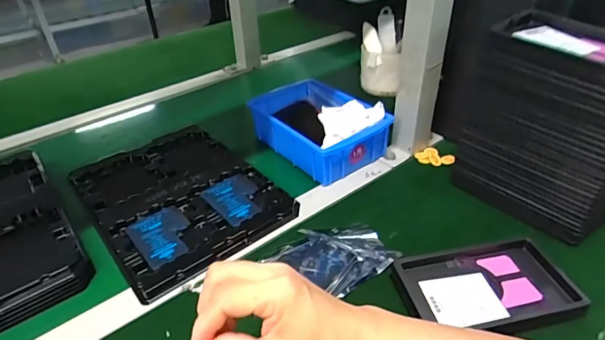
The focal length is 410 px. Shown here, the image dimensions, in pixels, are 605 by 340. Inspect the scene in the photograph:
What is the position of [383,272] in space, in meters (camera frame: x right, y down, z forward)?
(0.086, 0.108, 0.436)

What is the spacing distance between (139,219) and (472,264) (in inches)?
15.59

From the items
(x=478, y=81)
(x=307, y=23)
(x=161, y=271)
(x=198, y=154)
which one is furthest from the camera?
(x=307, y=23)

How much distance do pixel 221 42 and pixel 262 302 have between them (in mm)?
903

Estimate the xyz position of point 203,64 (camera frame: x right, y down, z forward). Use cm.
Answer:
(-25.4, -26.9, 105.0)

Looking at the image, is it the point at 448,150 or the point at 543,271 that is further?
the point at 448,150

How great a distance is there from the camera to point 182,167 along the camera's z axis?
61.2cm

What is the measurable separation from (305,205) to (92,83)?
642mm

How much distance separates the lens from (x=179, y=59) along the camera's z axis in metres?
1.012

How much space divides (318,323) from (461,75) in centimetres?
46.1

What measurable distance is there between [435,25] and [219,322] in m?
0.429

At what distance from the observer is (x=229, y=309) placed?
26.6cm

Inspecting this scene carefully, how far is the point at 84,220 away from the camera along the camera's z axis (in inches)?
21.45

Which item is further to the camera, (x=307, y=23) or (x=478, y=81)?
(x=307, y=23)

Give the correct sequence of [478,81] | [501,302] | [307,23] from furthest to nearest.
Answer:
[307,23]
[478,81]
[501,302]

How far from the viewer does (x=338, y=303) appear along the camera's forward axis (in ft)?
0.978

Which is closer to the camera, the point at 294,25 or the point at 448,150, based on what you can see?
the point at 448,150

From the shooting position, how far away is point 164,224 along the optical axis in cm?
51.2

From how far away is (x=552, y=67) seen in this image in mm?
408

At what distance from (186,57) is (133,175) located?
0.510 m

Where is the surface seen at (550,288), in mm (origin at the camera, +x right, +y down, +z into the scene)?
(251, 119, 415)

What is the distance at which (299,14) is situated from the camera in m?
1.296

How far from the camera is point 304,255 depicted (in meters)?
0.456
